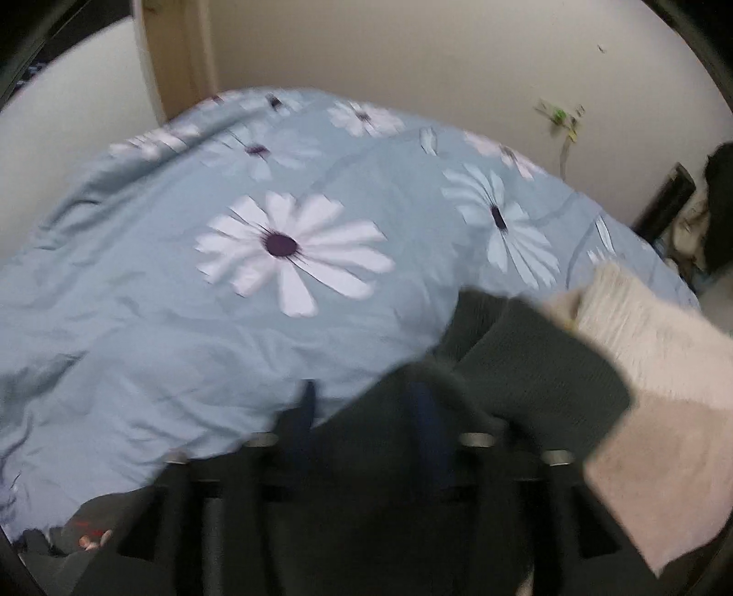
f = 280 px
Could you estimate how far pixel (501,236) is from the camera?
I'd estimate 13.7 inches.
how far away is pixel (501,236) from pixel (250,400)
Close to 14.1 inches.
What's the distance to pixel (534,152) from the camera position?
Estimated at 43.8 inches.
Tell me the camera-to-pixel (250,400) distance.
Depth: 7.4 inches.
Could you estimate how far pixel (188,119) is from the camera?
The depth is 16.8 inches.
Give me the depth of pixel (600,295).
5.3 inches.
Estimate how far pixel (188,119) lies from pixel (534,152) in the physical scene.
About 59.7 inches, straight-line.
